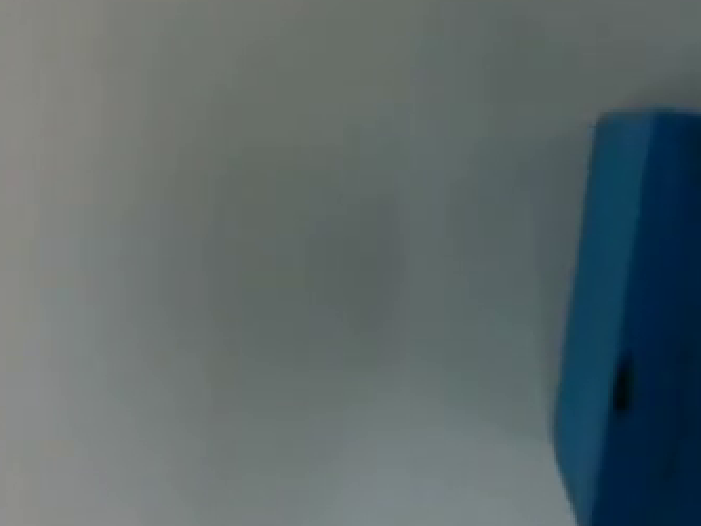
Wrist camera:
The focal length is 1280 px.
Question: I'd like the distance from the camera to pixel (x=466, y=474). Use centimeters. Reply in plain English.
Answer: Approximately 19.5 centimeters.

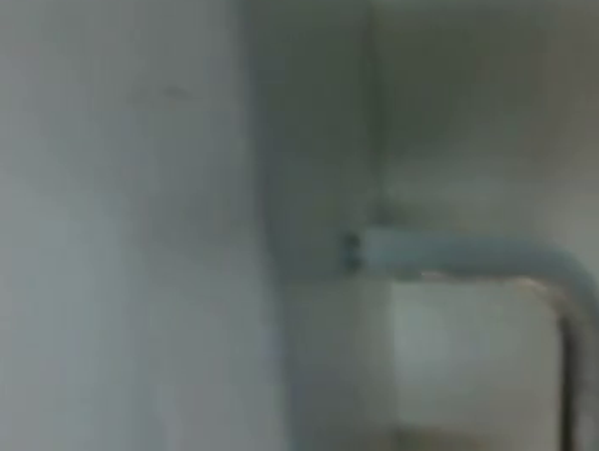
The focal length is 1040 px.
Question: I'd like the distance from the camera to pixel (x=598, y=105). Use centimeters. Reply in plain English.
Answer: Approximately 14.2 centimeters.

